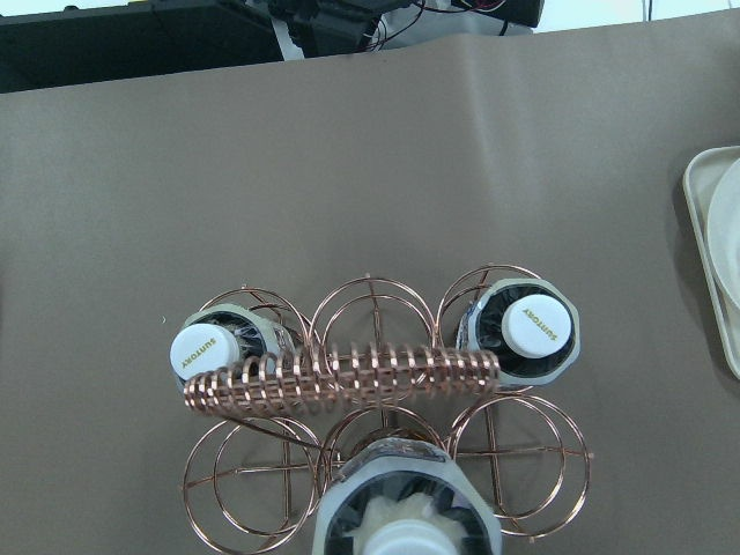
Q1. Camera distance of the spot at pixel column 350, row 390?
A1. 7.4 inches

Q2. Let me know the depth of the spot at pixel column 72, row 140.
A2. 21.5 inches

Q3. So how far away from us is the spot at pixel column 638, row 289 in this picture?
A3. 18.6 inches

Q4. Estimate depth: the spot at pixel column 27, row 444.
A4. 18.6 inches

Q5. What's the depth to the spot at pixel column 335, row 81?
A5. 21.4 inches

